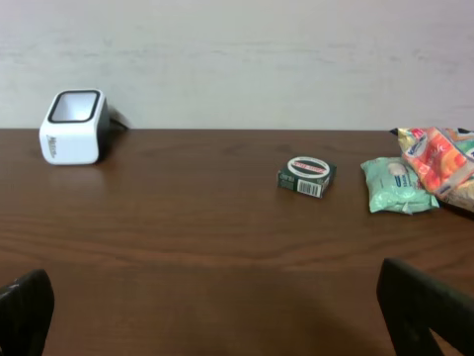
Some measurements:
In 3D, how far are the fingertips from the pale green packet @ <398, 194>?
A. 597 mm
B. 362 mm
B. 362 mm
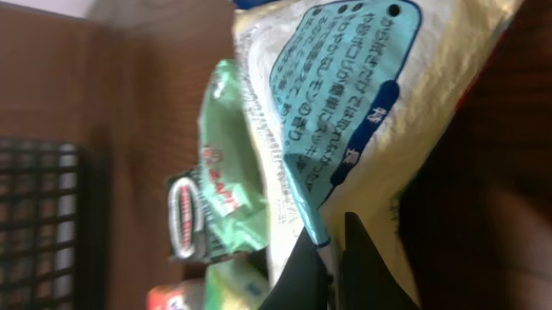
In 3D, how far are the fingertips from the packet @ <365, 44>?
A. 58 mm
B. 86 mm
A. 58 mm
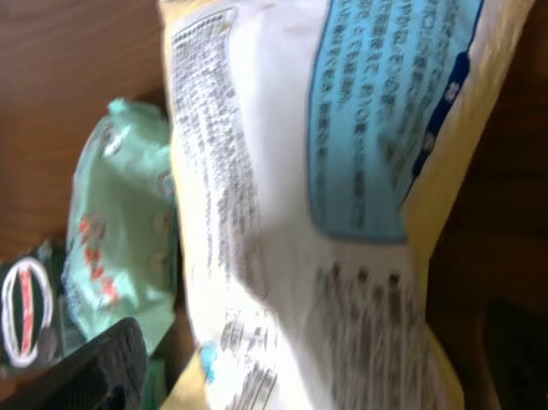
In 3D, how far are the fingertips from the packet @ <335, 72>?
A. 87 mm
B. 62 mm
B. 62 mm
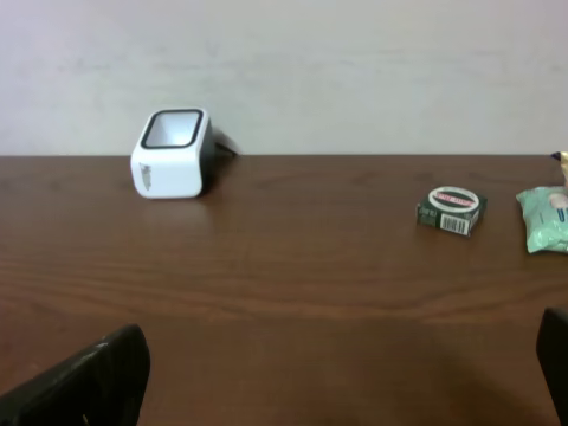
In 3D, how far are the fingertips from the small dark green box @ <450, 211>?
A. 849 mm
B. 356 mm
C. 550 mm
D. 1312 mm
B. 356 mm
